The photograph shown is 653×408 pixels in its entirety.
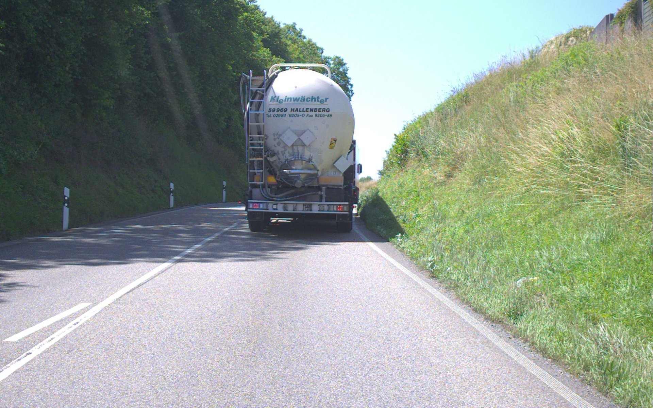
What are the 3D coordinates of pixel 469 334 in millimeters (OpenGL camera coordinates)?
(1470, -1354, -11795)

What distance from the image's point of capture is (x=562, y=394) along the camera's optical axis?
8568mm

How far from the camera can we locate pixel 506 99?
31811 mm

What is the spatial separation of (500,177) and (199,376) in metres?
17.6

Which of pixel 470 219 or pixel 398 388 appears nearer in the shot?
pixel 398 388

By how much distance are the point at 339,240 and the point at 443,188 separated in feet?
18.1

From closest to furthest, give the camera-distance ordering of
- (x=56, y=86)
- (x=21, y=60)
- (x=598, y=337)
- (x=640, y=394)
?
(x=640, y=394)
(x=598, y=337)
(x=21, y=60)
(x=56, y=86)

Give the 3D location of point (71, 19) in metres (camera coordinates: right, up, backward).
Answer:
(-7.46, 5.28, -34.40)

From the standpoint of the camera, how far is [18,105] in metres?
31.4

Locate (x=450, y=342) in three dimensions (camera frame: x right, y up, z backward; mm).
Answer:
(1215, -1363, -11235)

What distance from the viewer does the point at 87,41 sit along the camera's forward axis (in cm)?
3689

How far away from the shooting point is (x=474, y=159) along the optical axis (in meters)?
29.9

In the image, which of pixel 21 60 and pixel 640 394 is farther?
pixel 21 60

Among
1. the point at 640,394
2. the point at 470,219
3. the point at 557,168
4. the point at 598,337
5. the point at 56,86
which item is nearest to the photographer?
the point at 640,394

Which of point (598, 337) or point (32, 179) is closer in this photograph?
point (598, 337)

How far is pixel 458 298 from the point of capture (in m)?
15.1

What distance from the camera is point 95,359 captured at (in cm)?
988

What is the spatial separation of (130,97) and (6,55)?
13.9 meters

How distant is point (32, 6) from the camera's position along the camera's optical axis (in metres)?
32.7

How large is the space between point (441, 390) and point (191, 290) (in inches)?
285

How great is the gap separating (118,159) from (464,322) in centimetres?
2931

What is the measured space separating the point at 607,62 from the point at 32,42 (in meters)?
16.8

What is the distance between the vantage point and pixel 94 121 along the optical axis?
136 feet
